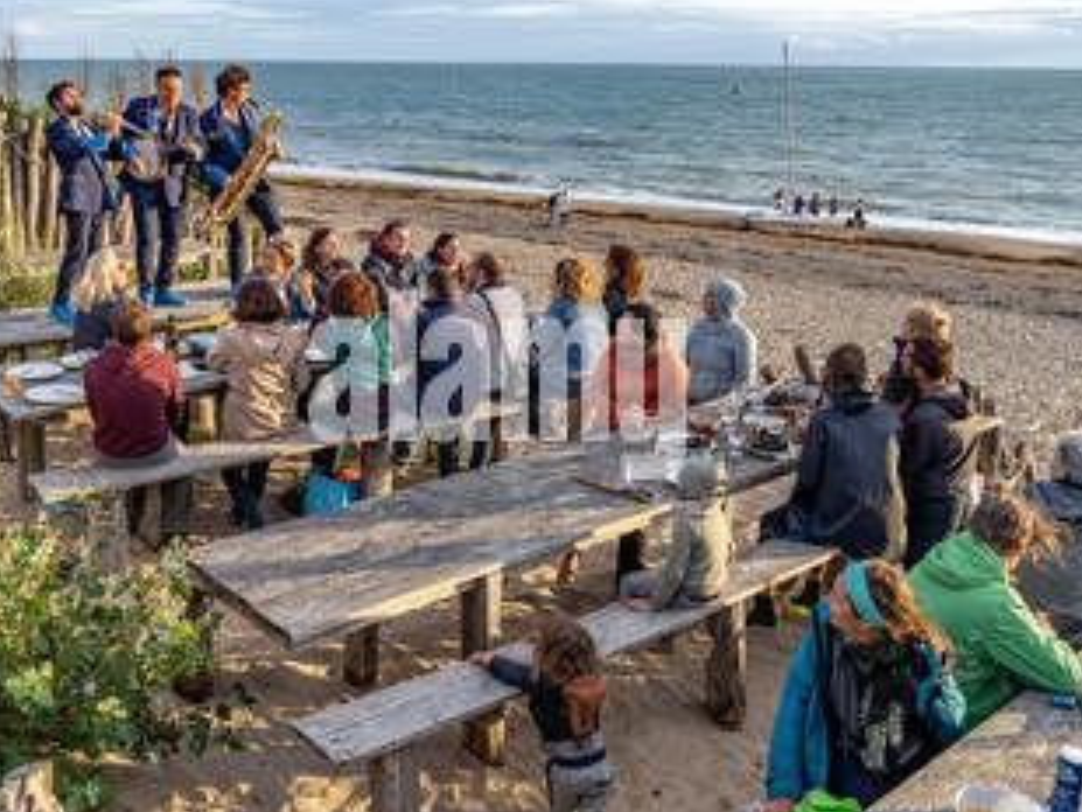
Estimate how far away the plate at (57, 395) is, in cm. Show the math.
Endpoints: (23, 394), (83, 392)
Actual size ≈ 32.9 cm
Size in pixels = √((83 − 23)² + (394 − 392)²) = 60 px
Focal length ≈ 1250 px
Depth = focal length × actual size ÷ size in pixels = 1250 × 32.9 ÷ 60 = 685.4 cm
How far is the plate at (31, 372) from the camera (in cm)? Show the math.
Endpoints: (5, 374), (64, 368)
Actual size ≈ 34.4 cm
Size in pixels = √((64 − 5)² + (374 − 368)²) = 59 px
Depth = focal length × actual size ÷ size in pixels = 1250 × 34.4 ÷ 59 = 728.8 cm
